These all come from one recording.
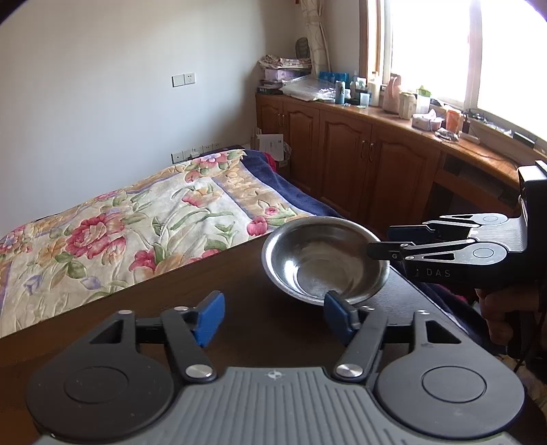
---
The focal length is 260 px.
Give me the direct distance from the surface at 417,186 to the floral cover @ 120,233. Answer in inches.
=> 49
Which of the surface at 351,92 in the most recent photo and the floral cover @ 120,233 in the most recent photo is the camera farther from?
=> surface at 351,92 in the most recent photo
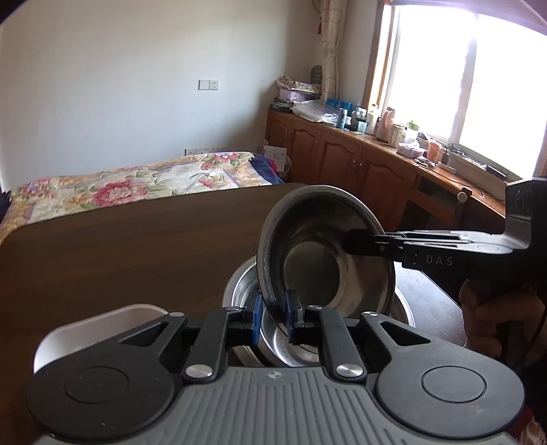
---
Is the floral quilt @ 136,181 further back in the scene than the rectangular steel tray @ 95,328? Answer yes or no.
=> Yes
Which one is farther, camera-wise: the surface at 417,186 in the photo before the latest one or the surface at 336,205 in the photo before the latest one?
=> surface at 336,205 in the photo before the latest one
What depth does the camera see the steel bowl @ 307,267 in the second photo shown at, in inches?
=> 8
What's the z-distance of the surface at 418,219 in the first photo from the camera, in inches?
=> 43
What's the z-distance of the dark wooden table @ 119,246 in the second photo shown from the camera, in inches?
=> 12
